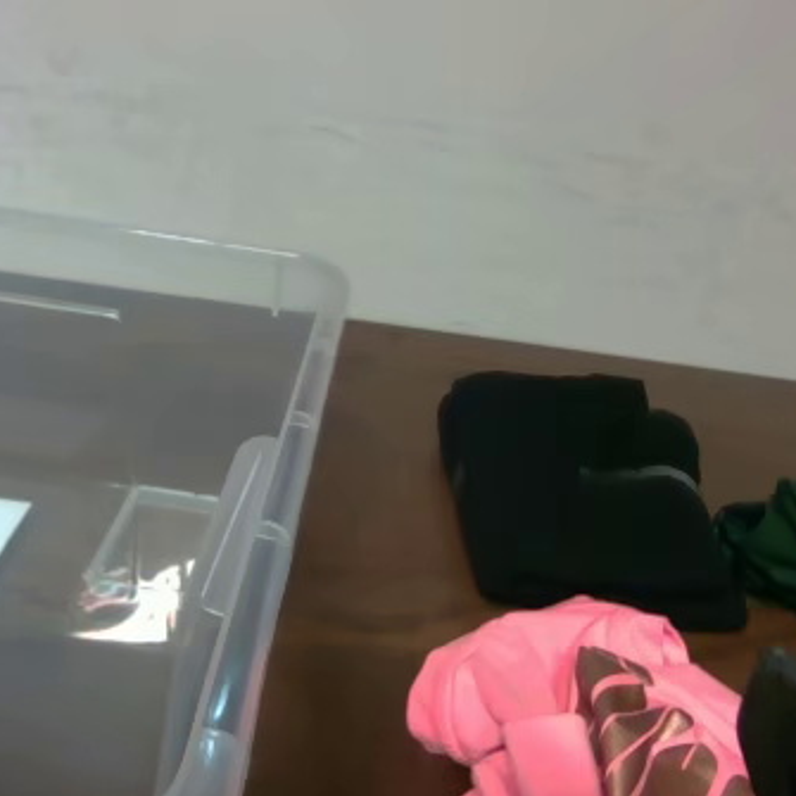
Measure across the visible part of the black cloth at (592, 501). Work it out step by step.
Real size ≈ 12.3 cm
Opposite edges: (457, 501), (702, 501)
Size in the image = 702 - 457 = 245 px
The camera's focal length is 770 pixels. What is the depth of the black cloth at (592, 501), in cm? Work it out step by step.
Depth = focal length * real size / size in the image = 770 * 12.3 / 245 = 38.7 cm
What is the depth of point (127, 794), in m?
0.254
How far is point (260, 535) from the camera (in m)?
0.172
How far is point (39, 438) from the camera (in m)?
0.379
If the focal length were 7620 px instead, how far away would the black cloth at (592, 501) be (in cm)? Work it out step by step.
Depth = focal length * real size / size in the image = 7620 * 12.3 / 245 = 382.6 cm
